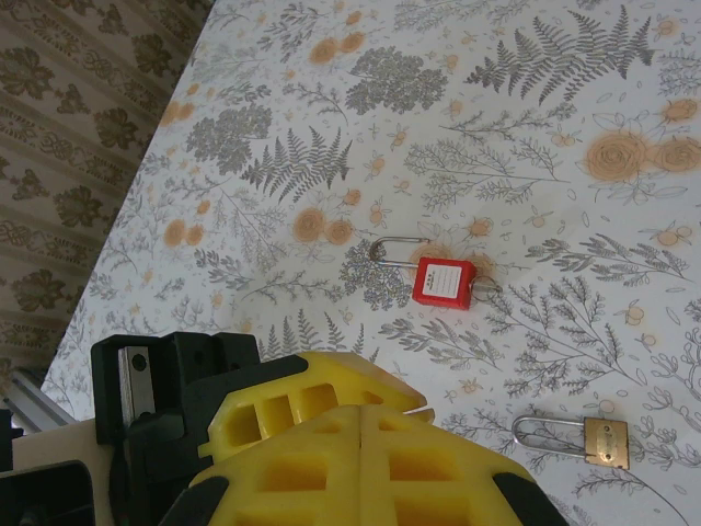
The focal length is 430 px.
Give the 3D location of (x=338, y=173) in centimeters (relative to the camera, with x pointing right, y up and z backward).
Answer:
(-1.6, 9.7, -46.9)

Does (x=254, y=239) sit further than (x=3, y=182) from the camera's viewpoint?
No

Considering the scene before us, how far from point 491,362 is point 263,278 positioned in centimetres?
25.6

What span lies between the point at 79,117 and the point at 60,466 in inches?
27.07

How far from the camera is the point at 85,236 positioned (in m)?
0.689

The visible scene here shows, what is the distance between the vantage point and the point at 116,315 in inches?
22.58

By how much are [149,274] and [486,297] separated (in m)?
0.438

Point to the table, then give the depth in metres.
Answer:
(570, 88), 0.376 metres

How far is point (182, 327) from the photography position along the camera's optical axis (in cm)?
51.0

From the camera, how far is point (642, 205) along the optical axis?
0.323 m

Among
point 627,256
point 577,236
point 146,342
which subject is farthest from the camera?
point 577,236

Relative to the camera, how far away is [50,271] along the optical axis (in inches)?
25.90

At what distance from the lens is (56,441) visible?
0.408 feet

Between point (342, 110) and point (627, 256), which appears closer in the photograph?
point (627, 256)

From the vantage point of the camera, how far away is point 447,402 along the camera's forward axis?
346mm

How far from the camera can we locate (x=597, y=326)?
313 millimetres

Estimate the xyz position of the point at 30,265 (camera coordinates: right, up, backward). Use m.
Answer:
(-0.484, -0.005, -0.633)

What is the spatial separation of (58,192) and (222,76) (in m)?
0.307
